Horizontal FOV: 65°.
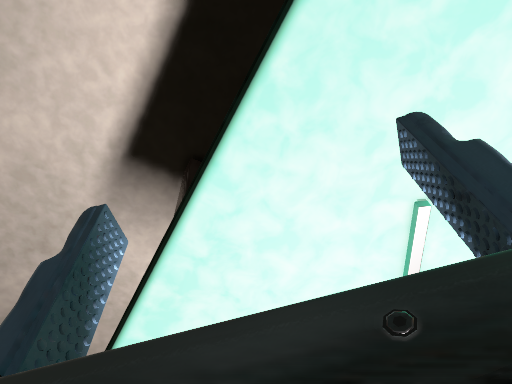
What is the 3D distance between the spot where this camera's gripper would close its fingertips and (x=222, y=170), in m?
0.344

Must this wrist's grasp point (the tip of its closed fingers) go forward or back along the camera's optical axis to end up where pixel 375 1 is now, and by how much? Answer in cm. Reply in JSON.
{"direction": "forward", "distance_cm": 25.2}

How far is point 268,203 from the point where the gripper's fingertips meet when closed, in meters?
0.369

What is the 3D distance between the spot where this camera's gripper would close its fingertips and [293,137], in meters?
0.332

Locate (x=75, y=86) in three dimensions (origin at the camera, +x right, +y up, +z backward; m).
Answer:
(-0.523, 0.306, -1.162)

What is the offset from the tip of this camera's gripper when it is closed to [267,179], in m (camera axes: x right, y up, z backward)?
(0.016, 0.013, -0.350)

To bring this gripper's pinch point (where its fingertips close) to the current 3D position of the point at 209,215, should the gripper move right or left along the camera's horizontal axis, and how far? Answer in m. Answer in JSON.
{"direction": "left", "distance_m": 0.060}

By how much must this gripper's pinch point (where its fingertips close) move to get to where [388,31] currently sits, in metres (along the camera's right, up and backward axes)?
(0.140, 0.165, -0.268)

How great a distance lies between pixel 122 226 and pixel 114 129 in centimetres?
36.4

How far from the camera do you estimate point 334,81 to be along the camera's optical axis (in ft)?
1.457

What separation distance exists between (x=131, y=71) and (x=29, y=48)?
0.276 m

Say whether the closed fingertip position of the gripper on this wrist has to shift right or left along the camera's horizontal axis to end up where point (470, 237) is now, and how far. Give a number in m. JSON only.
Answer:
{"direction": "right", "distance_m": 0.057}

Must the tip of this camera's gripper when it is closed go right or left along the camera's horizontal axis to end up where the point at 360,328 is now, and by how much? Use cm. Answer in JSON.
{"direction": "right", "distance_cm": 1.6}

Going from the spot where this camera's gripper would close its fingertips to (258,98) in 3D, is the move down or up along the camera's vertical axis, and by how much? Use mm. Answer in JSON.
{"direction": "up", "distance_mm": 102}

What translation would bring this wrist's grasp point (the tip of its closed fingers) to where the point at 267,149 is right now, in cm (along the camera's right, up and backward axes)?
(1.5, 4.8, -32.9)

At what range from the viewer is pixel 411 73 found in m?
0.444

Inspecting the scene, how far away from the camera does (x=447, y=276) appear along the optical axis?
6.1 centimetres

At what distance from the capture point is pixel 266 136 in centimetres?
47.3

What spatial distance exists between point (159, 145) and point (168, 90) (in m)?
0.181

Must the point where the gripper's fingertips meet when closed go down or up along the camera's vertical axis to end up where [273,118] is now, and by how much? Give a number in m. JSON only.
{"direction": "up", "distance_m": 0.082}
